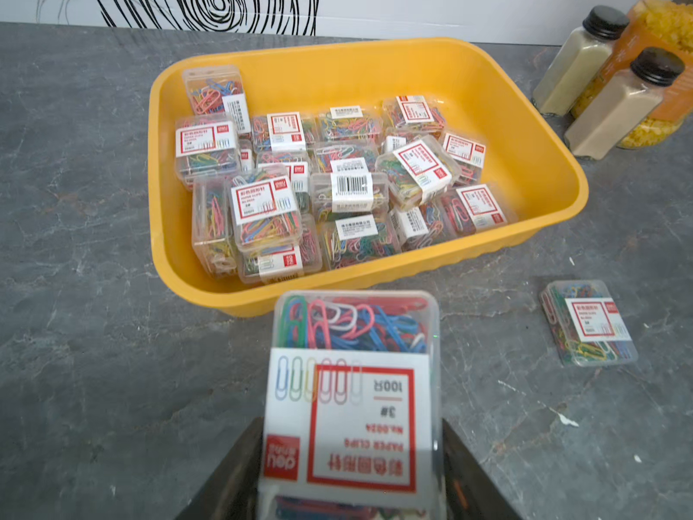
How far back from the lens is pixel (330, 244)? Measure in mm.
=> About 256 mm.
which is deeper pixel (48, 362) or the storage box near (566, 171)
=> The storage box near (566, 171) is the farther one.
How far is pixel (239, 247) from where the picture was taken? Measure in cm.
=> Its depth is about 22.4 cm.
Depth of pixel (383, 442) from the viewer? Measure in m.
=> Approximately 0.074 m.
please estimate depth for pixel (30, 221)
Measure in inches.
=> Close to 10.7 in.
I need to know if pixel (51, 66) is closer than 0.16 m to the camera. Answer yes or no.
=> No
